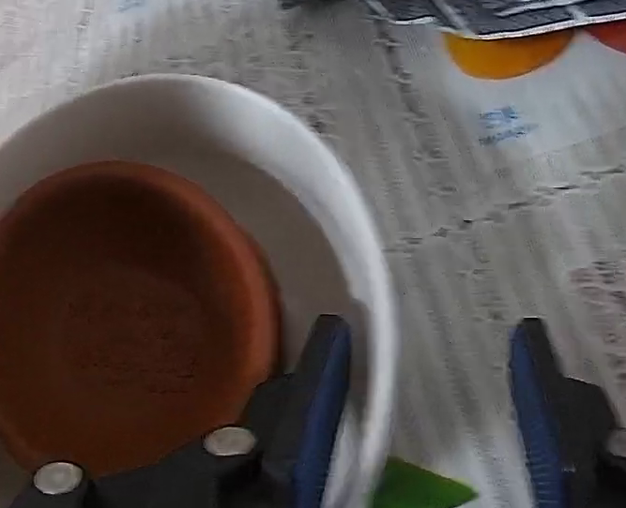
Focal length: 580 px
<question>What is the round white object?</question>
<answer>Bowl</answer>
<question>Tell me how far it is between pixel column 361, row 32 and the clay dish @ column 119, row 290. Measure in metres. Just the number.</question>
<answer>0.116</answer>
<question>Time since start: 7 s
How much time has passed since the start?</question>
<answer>7 seconds</answer>
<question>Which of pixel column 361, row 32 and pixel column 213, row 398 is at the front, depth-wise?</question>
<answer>pixel column 213, row 398</answer>
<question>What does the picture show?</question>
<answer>A brown clay dish sits inside a white bowl on a patterned, light-coloured surface, with a gripper's black and blue fingers at the bottom.</answer>
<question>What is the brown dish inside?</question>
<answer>The brown dish is inside the white bowl.</answer>
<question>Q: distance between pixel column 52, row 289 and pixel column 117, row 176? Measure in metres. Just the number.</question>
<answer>0.032</answer>
